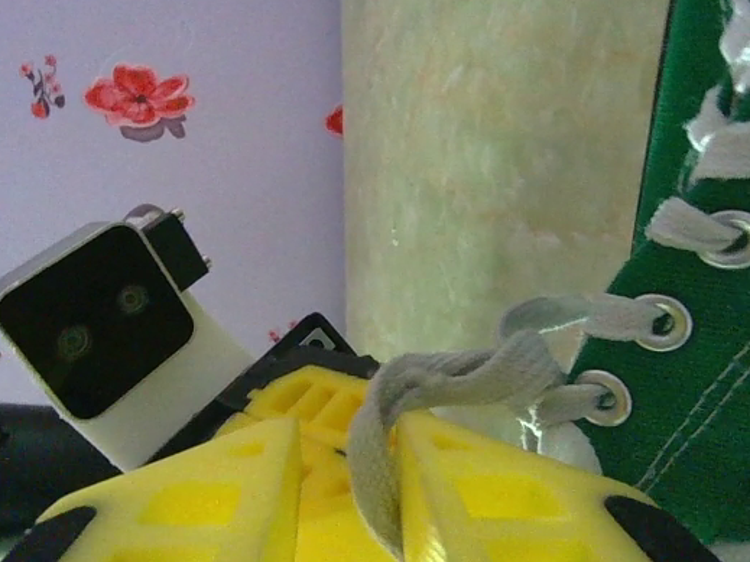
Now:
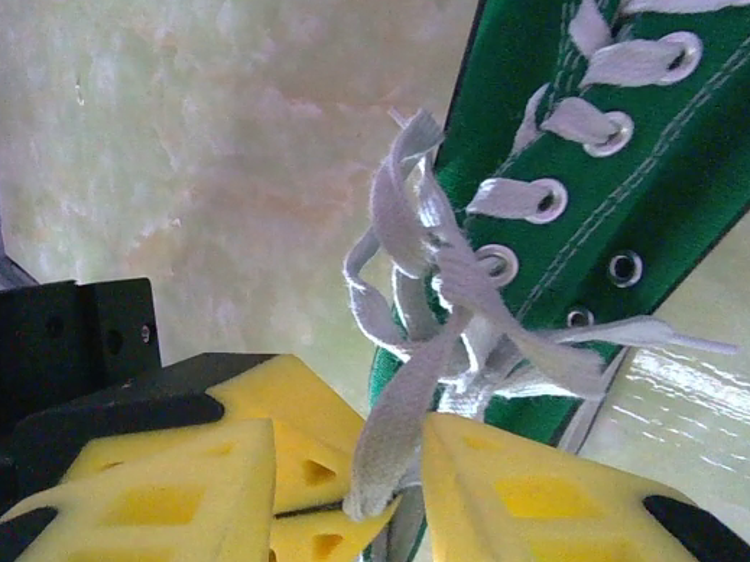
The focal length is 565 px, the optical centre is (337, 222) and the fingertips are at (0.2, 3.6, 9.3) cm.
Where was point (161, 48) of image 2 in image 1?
[445, 193]
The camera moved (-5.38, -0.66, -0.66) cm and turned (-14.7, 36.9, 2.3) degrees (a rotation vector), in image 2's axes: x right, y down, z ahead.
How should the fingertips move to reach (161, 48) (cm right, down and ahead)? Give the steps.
Match in image 1: (445, 193)
Lens distortion: small
Corrected for the turn = (445, 193) rotated by (14.7, -36.9, -2.3) degrees = (49, 30)
Parallax in x = 49 - 161 = -112 px
Pixels from centre = 49 - 337 = -288 px
Depth = (focal length * move right - pixels from centre * move ahead) / parallax = (565 * (-5.38) - (-288) * (-0.66)) / (-112) = (-3039.7 - 190.08) / (-112) = -3229.78 / (-112) = 28.8 cm
Right of the camera = (x - centre x) * depth / focal length = (161 - 337) * 28.8 / 565 = -9.0 cm
Down from the camera = (y - centre y) * depth / focal length = (48 - 222) * 28.8 / 565 = -8.9 cm
From the fingertips = (right, down, depth) - fingertips = (-9.0, -8.9, 28.8) - (0.2, 3.6, 9.3) = (-9.2, -12.5, 19.5) cm
Between the fingers? no
